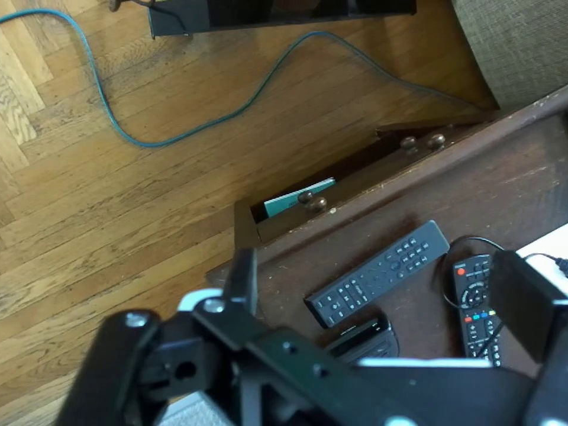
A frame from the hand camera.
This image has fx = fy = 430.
Camera distance of the longer black remote at <478, 302> in millimeters? No need to be exact. Tell me briefly. Somewhere near 529 millimetres.
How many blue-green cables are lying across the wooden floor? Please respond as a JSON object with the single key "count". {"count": 1}
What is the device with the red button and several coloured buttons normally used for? It is a remote control, normally used to operate a television or similar device from afar.
How far away from the viewer does the spot at <409, 320> sit in millimeters? No need to be exact. Tell me briefly. Depth: 550 millimetres.
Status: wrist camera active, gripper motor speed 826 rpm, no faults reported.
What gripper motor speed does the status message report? The reported gripper motor speed is 826 rpm.
How far away from the viewer does the slim remote at <380, 273> sit in millimeters? No need to be exact. Answer in a sentence. It's 511 millimetres away.
Depth comparison between the spot at <185, 350> and the spot at <332, 213>: which is farther? Tell me briefly. the spot at <332, 213>
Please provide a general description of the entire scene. The view looks down on a dark brown wooden piece of furniture with remote controls on its top and a partly open drawer at its side. Beyond it lies a parquet floor with cabling running across it. Black mechanical parts of a gripper occupy the lower part of the image.
